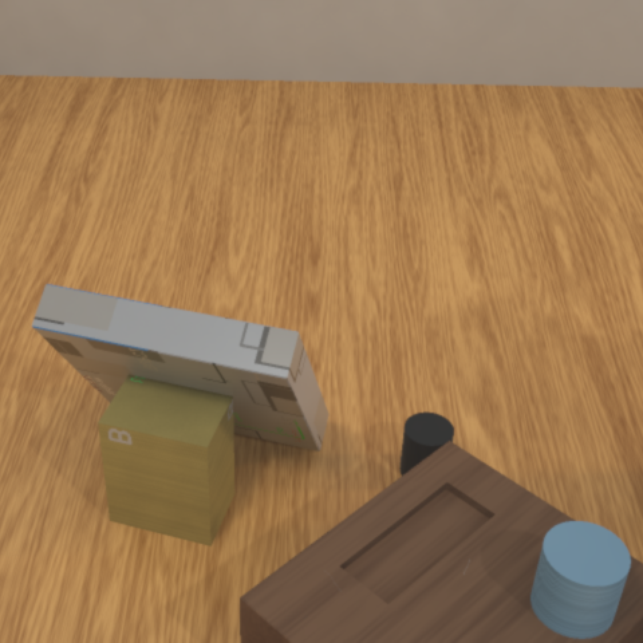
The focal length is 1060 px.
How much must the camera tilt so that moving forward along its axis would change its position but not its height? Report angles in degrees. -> 37°
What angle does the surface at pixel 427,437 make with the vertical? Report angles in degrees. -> 89°
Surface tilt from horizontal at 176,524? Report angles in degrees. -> 90°
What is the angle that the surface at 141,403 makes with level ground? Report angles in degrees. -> 0°
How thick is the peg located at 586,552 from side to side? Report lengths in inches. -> 1.1 inches
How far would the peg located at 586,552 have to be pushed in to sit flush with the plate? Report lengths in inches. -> 1.0 inches
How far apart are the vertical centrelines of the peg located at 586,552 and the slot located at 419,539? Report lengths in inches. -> 2.2 inches
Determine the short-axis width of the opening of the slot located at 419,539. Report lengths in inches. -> 0.9 inches
